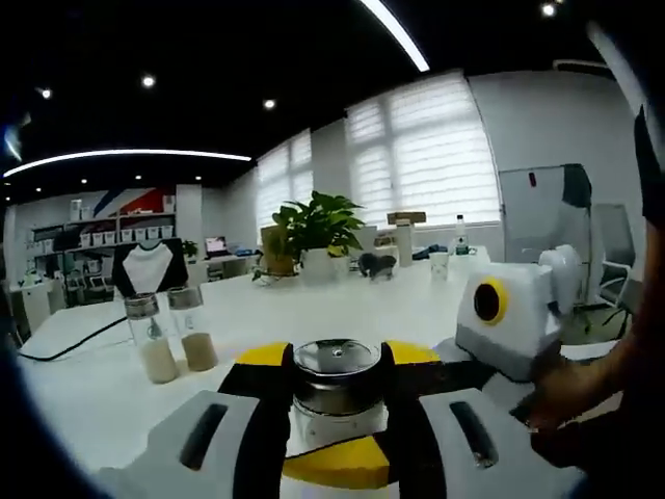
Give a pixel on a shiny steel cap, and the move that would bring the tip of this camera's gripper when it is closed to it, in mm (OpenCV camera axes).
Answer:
(335, 387), offset (1, 11, -42)

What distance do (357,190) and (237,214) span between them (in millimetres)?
3265

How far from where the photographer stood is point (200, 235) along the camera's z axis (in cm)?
425.1

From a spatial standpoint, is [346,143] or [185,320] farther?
[346,143]

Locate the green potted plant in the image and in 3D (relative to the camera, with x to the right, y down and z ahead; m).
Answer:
[317,227], at (-0.085, -0.078, 0.835)

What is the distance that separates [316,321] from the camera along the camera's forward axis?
436 millimetres

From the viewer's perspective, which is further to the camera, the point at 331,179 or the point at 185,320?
the point at 331,179

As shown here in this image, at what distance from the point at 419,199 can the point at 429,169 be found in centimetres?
34.0

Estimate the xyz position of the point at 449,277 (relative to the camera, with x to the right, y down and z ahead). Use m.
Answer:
(0.373, 0.100, 0.672)

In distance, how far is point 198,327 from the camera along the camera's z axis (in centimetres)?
24.6

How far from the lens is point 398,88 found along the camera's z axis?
6.909ft

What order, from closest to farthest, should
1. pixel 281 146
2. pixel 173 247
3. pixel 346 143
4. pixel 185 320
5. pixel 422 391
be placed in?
1. pixel 422 391
2. pixel 185 320
3. pixel 173 247
4. pixel 346 143
5. pixel 281 146

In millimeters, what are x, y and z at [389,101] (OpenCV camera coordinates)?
(610, -1797, 2215)

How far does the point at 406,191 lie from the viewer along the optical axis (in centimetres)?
226.8

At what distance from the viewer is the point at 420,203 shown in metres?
2.193

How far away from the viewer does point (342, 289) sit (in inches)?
27.47

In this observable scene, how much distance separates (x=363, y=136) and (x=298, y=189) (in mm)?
1323

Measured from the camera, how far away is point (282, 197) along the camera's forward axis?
3.568m

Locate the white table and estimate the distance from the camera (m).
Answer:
(416,301), 0.489 m

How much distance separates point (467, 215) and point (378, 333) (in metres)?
2.016
